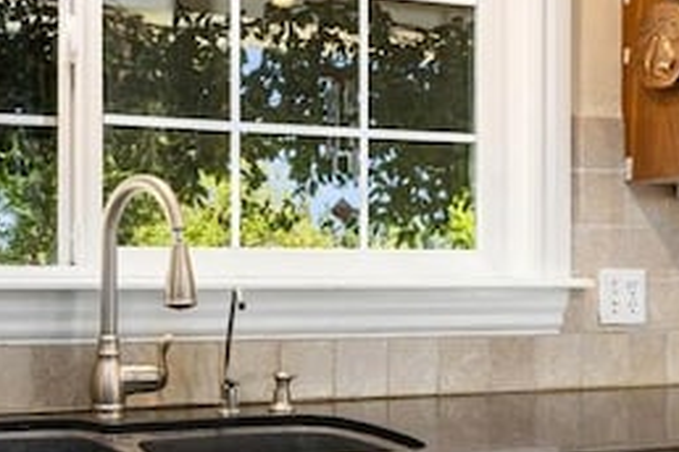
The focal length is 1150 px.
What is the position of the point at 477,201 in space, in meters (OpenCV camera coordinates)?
(0.28, -0.05, 2.40)

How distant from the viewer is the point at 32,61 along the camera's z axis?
202 cm

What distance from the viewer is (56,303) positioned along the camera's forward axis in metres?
1.92

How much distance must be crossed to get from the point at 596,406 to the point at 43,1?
4.05 ft

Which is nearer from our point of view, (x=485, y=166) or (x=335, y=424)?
(x=335, y=424)

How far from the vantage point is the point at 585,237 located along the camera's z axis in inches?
94.7

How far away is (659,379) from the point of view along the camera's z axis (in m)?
2.46

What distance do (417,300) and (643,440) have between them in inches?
23.5

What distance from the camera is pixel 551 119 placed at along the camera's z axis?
2.36 metres

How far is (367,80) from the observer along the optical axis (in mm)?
2334

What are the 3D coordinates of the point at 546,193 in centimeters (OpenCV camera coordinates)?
(41, -6, 236)

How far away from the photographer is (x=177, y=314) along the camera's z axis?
6.65ft

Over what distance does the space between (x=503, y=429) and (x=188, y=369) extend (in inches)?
22.5

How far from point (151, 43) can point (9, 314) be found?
576 mm

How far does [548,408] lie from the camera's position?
2.08 m

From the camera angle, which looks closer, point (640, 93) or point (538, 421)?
point (538, 421)

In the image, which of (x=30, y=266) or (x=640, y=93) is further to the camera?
(x=640, y=93)

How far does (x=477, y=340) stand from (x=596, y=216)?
1.23 ft

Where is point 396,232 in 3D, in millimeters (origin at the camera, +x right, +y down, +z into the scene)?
(112, 15, 2345)

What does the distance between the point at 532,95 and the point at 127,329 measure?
954mm

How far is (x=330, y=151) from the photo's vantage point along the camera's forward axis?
2.29 m
